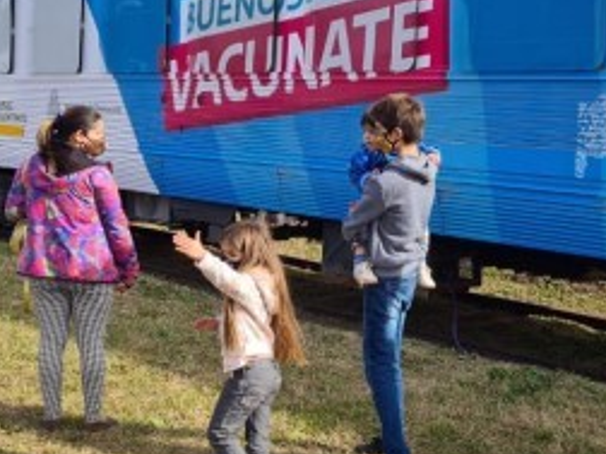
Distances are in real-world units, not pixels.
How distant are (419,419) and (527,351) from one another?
248 cm

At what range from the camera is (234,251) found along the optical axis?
4.46m

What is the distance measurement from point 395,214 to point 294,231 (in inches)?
193

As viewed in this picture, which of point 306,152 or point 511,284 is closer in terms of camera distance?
point 306,152

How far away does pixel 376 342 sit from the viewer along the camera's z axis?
456 centimetres

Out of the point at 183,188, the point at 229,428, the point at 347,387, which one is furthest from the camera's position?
the point at 183,188

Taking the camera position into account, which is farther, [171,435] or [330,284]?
[330,284]

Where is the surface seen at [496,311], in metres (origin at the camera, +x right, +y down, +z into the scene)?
(1.52, 0.66, 9.30)

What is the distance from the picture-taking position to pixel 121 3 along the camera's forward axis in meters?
9.86

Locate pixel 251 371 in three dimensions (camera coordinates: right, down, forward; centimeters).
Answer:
(-18, 52, 436)

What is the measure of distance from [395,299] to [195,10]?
5086 millimetres

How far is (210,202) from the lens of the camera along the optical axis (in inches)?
369

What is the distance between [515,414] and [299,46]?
336 centimetres

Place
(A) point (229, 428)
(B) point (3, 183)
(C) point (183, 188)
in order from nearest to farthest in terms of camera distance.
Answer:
(A) point (229, 428), (C) point (183, 188), (B) point (3, 183)

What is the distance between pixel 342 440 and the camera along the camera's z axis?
535cm

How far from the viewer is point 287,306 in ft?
14.7

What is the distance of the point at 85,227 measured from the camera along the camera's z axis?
523cm

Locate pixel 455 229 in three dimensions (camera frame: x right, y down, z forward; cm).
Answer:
(93, 1, 722)

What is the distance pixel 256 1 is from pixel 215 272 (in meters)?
4.56

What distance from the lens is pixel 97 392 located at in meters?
5.43

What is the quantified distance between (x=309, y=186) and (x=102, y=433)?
3072 mm

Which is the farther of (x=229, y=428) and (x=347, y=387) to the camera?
(x=347, y=387)

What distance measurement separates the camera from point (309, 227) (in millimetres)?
9200
